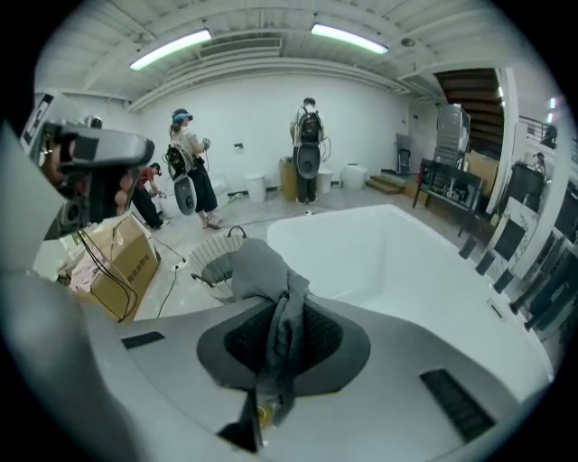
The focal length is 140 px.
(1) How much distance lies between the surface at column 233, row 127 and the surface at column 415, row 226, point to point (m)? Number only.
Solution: 3.15
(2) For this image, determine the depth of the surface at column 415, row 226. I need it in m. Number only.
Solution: 0.52
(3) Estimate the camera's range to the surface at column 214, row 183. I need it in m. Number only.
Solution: 2.24
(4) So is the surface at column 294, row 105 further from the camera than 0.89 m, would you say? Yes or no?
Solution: yes
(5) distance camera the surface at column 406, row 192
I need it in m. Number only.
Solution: 2.38
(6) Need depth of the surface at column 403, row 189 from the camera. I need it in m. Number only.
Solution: 2.47
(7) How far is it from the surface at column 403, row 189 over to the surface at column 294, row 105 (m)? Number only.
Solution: 2.93
